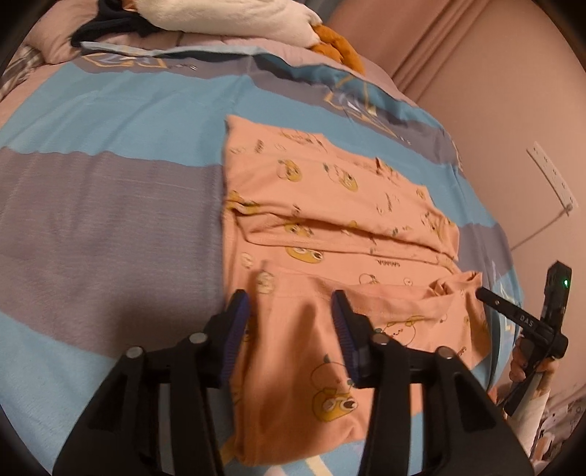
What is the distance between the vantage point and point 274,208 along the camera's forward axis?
171mm

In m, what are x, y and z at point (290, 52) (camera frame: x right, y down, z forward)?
(-0.009, -0.454, 0.404)

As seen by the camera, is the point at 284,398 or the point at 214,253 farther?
the point at 214,253

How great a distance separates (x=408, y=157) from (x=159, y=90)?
0.521 meters

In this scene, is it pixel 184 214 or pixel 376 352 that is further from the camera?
pixel 184 214

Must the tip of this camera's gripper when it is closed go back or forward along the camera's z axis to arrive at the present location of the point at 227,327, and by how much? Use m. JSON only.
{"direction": "back", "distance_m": 0.047}

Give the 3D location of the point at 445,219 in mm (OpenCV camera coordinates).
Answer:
(245, -32, 305)

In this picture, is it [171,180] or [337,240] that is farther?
[337,240]

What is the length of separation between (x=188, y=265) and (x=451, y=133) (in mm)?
1665

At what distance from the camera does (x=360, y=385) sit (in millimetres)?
66

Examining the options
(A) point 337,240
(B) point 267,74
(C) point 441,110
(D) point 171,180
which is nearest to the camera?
(D) point 171,180

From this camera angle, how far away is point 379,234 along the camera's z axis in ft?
0.735

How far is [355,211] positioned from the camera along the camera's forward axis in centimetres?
21.6

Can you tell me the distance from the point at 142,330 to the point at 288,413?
0.095 metres

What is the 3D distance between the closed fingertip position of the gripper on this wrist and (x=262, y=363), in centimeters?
4.3

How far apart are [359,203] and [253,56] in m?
0.419

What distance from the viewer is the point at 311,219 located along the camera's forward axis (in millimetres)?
192

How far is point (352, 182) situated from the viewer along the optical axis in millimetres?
251

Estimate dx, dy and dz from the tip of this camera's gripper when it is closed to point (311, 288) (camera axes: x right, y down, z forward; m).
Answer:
(0.012, -0.004, 0.011)

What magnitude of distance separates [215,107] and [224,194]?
16.0 centimetres

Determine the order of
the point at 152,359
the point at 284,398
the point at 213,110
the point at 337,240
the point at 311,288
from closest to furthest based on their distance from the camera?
1. the point at 152,359
2. the point at 284,398
3. the point at 311,288
4. the point at 337,240
5. the point at 213,110

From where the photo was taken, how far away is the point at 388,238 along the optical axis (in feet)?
0.776

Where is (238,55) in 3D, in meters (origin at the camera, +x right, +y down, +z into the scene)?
(-0.120, -0.403, 0.360)

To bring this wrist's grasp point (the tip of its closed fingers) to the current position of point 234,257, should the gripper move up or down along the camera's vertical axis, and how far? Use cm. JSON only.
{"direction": "up", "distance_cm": 2.3}

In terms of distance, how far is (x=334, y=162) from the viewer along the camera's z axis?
26.4cm

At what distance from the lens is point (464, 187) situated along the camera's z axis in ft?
1.942

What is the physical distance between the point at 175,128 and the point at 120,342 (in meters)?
0.213
